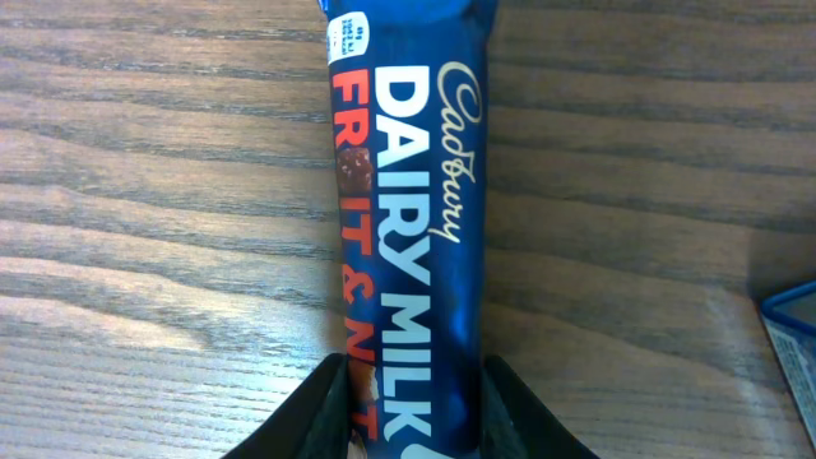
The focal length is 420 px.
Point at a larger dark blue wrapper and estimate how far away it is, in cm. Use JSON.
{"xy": [406, 43], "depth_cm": 7.4}
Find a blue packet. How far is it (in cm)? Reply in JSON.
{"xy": [788, 307], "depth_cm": 8.8}
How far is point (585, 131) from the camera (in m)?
0.09
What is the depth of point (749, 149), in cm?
9.0
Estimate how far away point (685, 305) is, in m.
0.10
